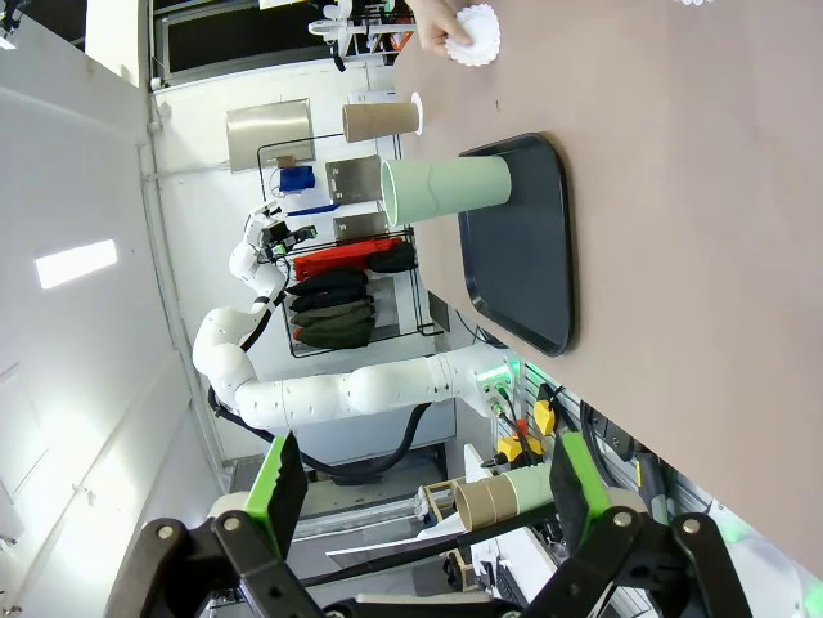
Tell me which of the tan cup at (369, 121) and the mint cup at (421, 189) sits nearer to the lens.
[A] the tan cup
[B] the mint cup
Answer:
[B]
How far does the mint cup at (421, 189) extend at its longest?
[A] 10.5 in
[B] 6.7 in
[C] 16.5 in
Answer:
[B]
